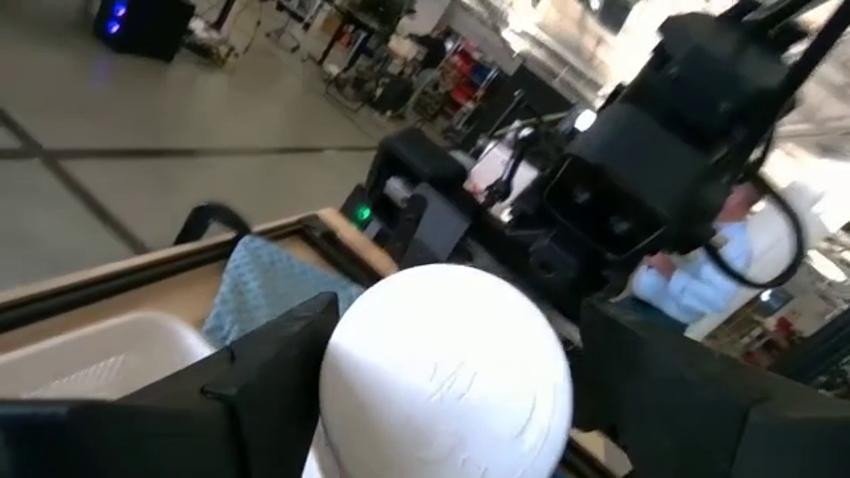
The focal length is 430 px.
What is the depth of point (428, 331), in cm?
8.5
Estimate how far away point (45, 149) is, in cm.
182.7
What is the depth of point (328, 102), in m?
5.050
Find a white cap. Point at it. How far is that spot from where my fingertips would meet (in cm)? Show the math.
Where the fingertips would meet: pixel (467, 318), depth ≈ 11.0 cm
White cap: pixel (446, 384), depth ≈ 8.1 cm
Ahead = object depth − fingertip depth = 8.1 − 11.0 = -2.9 cm
Right of the fingertips ≈ -0.7 cm
Down from the fingertips ≈ 0.8 cm
Distance = √(ahead² + right² + down²) = √((-2.9)² + (-0.7)² + 0.8²) = 3.1 cm
